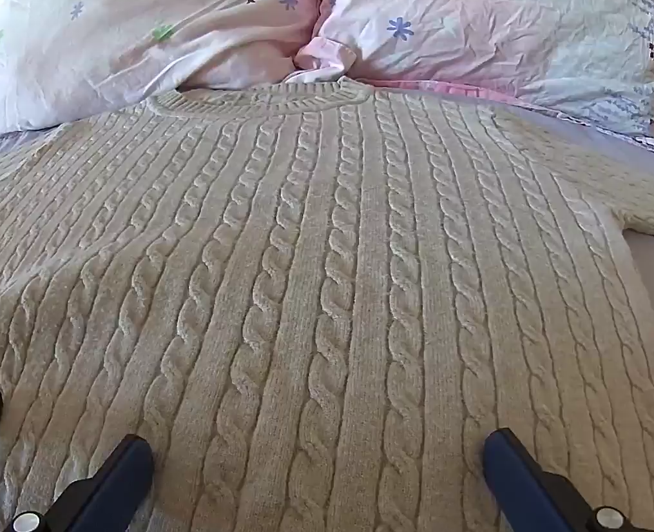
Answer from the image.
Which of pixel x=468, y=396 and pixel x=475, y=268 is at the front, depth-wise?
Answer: The nearer one is pixel x=468, y=396.
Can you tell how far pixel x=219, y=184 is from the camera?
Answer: Somewhere near 19.0 cm.
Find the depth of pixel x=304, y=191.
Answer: Close to 17.9 cm.
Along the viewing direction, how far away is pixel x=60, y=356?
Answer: Estimated at 11.3 cm.
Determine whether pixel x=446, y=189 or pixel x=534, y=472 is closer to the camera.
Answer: I'd say pixel x=534, y=472.
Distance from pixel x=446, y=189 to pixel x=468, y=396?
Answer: About 10.7 cm apart.
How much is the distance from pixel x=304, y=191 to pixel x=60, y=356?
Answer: Just about 12.2 cm.
